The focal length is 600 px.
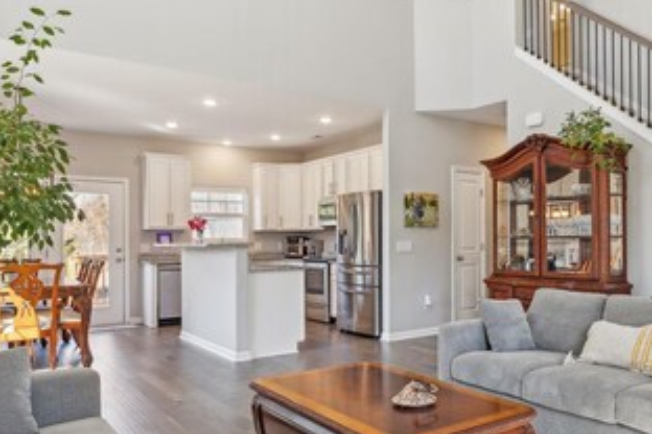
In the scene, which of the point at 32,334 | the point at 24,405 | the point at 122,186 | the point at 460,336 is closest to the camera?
the point at 24,405

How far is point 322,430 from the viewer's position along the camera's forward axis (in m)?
2.32

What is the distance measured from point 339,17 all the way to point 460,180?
7.89 ft

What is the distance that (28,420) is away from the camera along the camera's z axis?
249 centimetres

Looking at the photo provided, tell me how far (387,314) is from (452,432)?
188 inches

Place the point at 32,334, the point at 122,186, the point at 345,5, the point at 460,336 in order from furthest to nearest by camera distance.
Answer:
the point at 122,186, the point at 345,5, the point at 32,334, the point at 460,336

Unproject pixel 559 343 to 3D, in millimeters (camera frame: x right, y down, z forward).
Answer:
(1460, 792, 3508)

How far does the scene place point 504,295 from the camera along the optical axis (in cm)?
544

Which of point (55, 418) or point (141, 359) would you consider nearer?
point (55, 418)

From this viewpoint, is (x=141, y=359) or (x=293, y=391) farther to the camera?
(x=141, y=359)

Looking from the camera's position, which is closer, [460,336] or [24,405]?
[24,405]

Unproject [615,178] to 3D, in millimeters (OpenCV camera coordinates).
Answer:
(2517, -344, 4821)

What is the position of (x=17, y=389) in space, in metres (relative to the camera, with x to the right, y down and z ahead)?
(-1.12, 0.65, 2.52)

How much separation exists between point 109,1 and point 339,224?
347 cm

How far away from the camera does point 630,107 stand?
5415mm

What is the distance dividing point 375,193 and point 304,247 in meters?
2.95

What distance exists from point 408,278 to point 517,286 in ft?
5.92

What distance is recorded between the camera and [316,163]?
30.3 ft

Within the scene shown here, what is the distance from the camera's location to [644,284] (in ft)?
15.8

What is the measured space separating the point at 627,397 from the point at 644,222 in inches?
110

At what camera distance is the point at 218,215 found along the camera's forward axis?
31.9 ft

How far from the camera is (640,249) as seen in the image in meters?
4.83

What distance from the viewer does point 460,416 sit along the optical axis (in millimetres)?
2188
